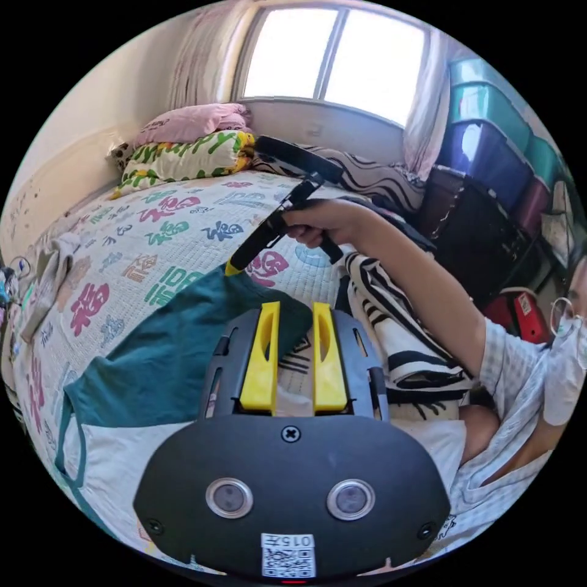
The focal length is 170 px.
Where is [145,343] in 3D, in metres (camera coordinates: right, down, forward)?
(-0.220, 0.066, 0.187)

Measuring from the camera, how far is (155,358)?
179mm

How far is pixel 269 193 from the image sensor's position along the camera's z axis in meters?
0.62

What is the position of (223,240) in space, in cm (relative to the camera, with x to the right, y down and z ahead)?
(-16.7, -13.2, 35.7)

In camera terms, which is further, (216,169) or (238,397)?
(216,169)

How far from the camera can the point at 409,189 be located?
781mm

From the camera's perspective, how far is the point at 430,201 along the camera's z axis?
0.73 meters

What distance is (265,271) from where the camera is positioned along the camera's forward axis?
0.32 meters

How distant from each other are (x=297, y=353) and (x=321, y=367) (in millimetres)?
162

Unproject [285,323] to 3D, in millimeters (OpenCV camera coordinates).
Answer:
(-17, 37, 249)

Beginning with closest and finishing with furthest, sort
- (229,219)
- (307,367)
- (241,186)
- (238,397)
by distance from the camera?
(238,397) < (307,367) < (229,219) < (241,186)

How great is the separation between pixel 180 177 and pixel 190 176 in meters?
0.07

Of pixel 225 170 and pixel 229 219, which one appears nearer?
pixel 229 219

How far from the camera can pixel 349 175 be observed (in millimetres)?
841

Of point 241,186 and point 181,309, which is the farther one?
point 241,186

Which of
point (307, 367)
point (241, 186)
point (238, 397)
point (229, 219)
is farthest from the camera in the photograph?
point (241, 186)

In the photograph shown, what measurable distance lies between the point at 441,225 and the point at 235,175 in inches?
44.50

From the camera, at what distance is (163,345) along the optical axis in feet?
0.63

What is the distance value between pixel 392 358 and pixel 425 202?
1.12m

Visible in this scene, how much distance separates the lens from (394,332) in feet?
0.60

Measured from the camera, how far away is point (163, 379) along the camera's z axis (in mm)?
167

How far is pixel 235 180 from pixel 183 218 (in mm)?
486

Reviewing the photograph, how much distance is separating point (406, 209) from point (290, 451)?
120.7 centimetres
